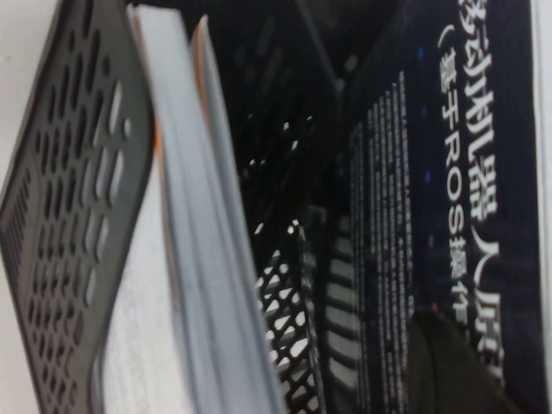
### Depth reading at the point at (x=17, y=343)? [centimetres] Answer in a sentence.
That's 37.1 centimetres.

